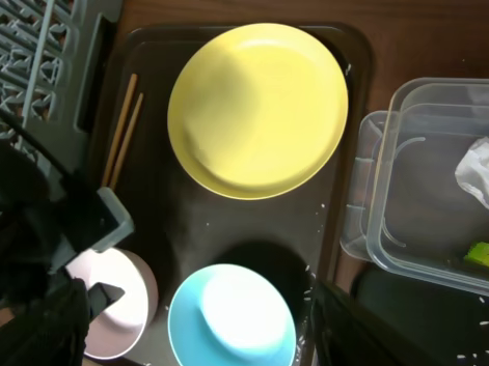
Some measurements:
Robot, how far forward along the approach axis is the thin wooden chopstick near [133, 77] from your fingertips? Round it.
Looks like 37 cm.

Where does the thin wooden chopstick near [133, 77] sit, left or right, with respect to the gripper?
For the thin wooden chopstick near [133, 77], it's left.

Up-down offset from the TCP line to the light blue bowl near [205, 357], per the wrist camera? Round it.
Approximately 22 cm down.

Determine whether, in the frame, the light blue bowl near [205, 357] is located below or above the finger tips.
The light blue bowl near [205, 357] appears below the finger tips in the frame.

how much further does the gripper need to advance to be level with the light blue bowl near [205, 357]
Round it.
About 16 cm, forward only.

